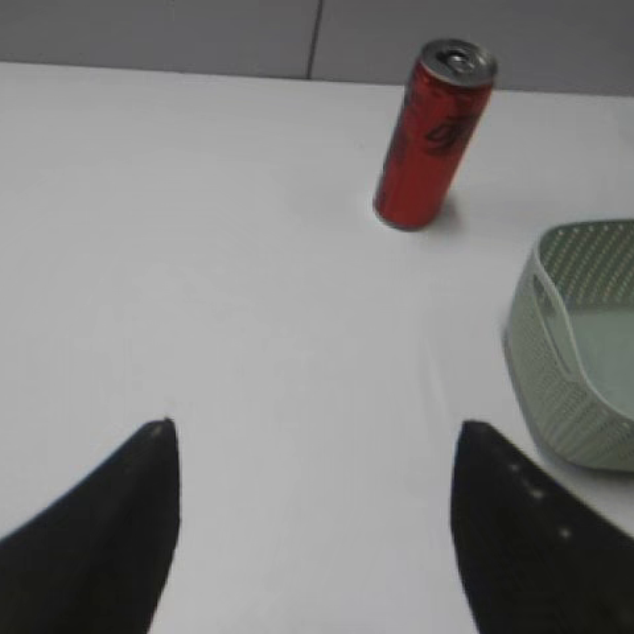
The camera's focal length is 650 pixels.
Compute the distance along the gripper's forward axis from the finger tips to the basket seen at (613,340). Roughly is fine.
Answer:
336 millimeters
Left or right: which way must the jaws travel to line up with the basket?
Answer:
right
